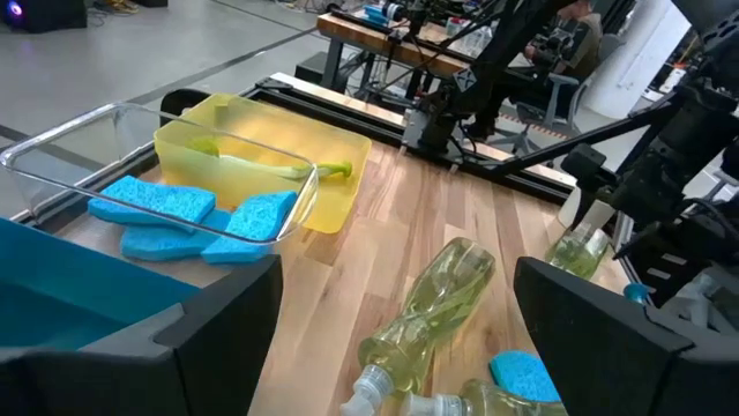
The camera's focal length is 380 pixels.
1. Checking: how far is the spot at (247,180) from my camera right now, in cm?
48.6 centimeters.
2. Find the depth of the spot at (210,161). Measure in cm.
47.8 centimeters.
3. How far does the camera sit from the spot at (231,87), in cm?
276.7 centimeters.
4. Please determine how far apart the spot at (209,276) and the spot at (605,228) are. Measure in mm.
705 millimeters.
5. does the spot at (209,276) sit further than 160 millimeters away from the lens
Yes.
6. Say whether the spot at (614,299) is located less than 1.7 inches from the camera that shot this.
No.
